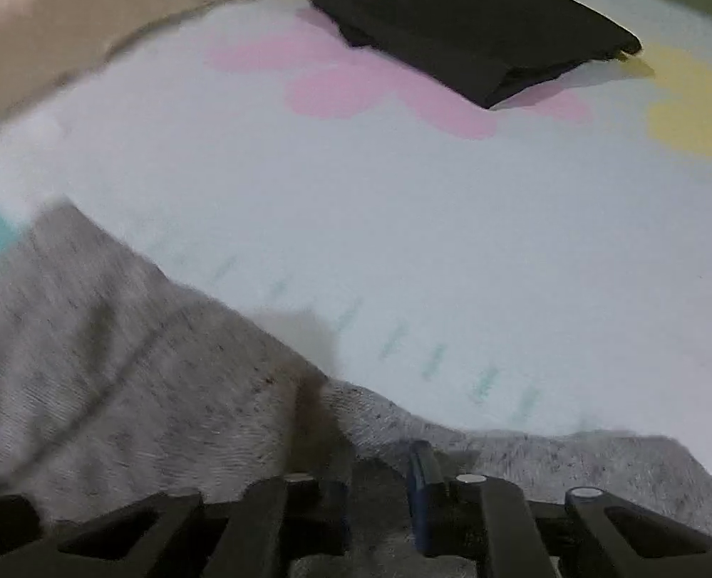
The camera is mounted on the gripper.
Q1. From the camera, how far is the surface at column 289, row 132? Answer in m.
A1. 0.319 m.

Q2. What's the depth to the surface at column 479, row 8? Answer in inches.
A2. 15.6 in.

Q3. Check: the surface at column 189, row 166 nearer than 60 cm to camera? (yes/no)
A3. Yes.

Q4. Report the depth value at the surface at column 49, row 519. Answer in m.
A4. 0.132 m.

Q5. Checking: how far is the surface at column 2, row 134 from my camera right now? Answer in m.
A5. 0.351 m.

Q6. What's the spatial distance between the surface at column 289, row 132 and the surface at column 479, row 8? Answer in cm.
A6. 21.6 cm.

